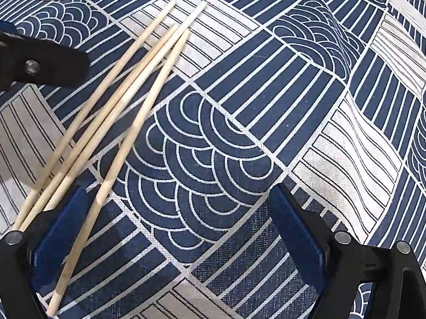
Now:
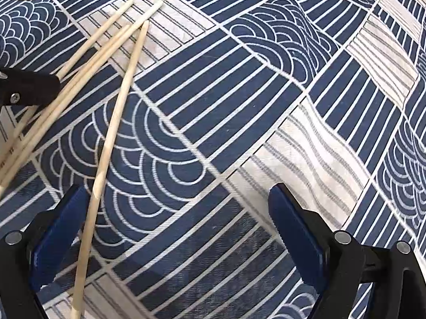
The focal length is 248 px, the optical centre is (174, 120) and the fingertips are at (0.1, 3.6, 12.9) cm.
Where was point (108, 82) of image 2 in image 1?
[166, 82]
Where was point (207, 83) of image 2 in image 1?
[263, 81]
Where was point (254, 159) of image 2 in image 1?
[314, 150]
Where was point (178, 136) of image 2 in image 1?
[245, 133]
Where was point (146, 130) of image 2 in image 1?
[214, 128]
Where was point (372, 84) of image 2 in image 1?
[395, 78]
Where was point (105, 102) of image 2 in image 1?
[166, 103]
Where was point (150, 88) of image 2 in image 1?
[211, 87]
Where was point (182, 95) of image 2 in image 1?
[243, 93]
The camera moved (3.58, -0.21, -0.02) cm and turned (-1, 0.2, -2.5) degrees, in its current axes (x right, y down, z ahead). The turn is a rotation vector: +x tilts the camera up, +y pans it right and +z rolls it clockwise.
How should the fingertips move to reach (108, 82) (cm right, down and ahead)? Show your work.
Match in image 1: (166, 82)
Lens distortion: small
Without the rotation = (166, 82) rotated by (1, -0.2, 2.5) degrees = (167, 77)
Shift in x = 167 - 108 = 59 px
Pixels from centre = 167 - 174 = -7 px
Depth = (focal length * move right - pixels from centre * move ahead) / shift = (248 * 3.58 - (-7) * (-0.02)) / 59 = (887.84 - 0.14) / 59 = 887.7 / 59 = 15.0 cm
Right of the camera: about -4.2 cm
Down from the camera: about -2.4 cm
From the fingertips = (right, down, depth) - fingertips = (-4.2, -2.4, 15.0) - (0.1, 3.6, 12.9) = (-4.3, -6.0, 2.1) cm
Between the fingers? no
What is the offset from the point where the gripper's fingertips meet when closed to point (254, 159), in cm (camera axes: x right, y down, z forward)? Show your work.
Match in image 1: (314, 150)
Lens distortion: too large to triangulate
Depth: about 12.6 cm
Right of the camera: about 4.2 cm
Down from the camera: about 2.1 cm
From the fingertips = (right, down, depth) - fingertips = (4.2, 2.1, 12.6) - (0.1, 3.6, 12.9) = (4.1, -1.5, -0.3) cm
Between the fingers? maybe
